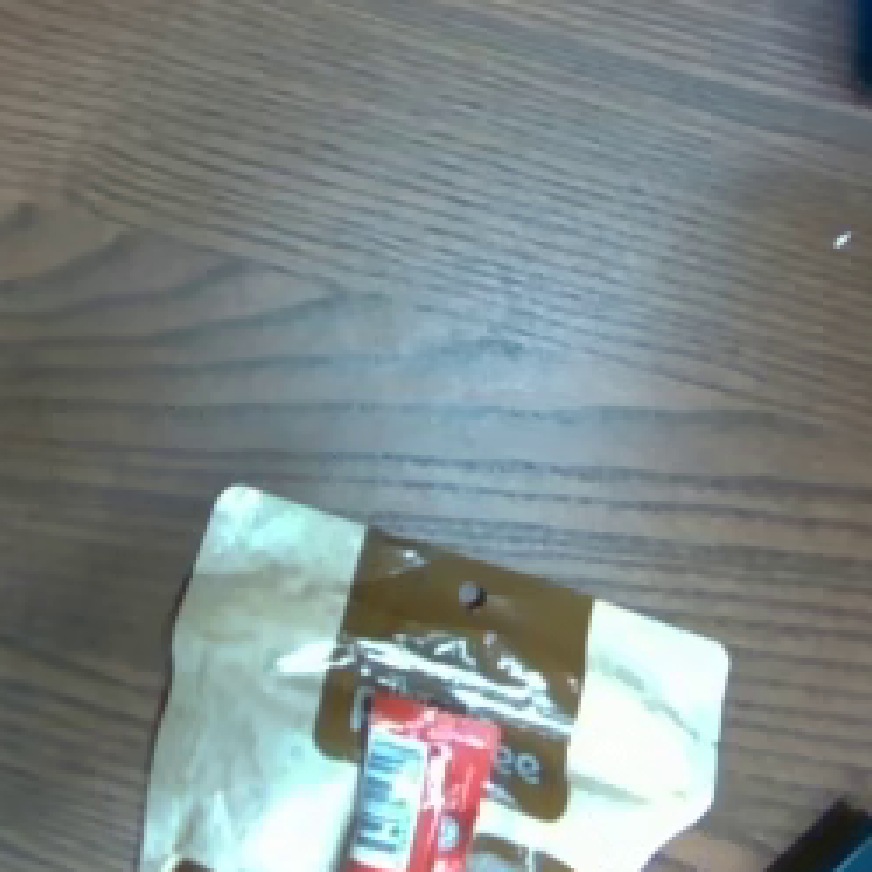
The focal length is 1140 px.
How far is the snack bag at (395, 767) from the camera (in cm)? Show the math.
Physical size ≈ 15.2 cm
Edges: (160, 729), (699, 818)
Size in pixels = √((699 − 160)² + (818 − 729)²) = 546 px
Distance = focal length × physical size ÷ size in pixels = 1140 × 15.2 ÷ 546 = 31.7 cm
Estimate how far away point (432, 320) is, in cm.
33.1
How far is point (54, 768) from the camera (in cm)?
32.3
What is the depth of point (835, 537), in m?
0.332
